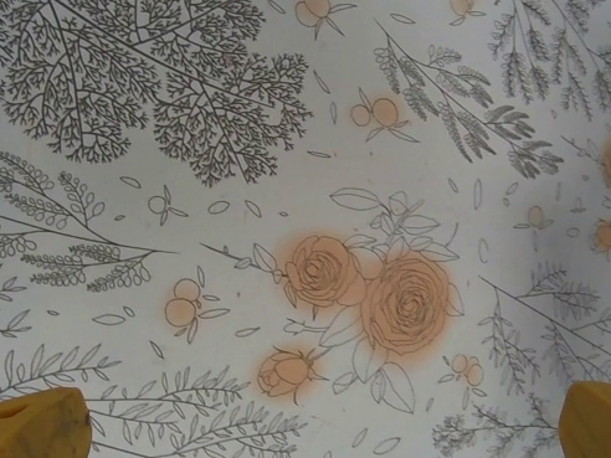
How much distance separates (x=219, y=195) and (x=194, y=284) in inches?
1.24

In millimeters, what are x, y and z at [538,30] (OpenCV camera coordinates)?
(107, -91, 220)

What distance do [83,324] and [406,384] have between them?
12.5cm

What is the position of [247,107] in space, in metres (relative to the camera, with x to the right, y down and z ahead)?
(-0.020, -0.043, 0.171)

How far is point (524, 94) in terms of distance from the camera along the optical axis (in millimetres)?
218

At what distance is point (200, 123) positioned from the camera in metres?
0.165

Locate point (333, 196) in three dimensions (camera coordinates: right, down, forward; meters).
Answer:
(0.011, -0.012, 0.185)

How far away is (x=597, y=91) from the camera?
9.29 inches

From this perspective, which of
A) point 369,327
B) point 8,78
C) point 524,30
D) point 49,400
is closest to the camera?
point 49,400

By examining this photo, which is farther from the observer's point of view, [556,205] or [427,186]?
[556,205]

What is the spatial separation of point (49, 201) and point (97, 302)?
0.034 m

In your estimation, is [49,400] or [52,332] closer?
[49,400]

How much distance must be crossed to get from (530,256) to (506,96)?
0.074 meters

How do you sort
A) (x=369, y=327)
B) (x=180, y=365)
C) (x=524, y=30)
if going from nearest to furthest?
1. (x=180, y=365)
2. (x=369, y=327)
3. (x=524, y=30)

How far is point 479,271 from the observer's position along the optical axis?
0.695 ft

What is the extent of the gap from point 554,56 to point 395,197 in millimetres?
110

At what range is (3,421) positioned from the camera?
0.256 feet

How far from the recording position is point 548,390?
230 mm

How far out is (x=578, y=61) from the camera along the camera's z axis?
0.230 m

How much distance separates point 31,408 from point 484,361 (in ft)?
0.606

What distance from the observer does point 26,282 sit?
148mm

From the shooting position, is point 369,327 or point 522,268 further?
point 522,268

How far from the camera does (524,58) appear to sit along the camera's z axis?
0.715 feet
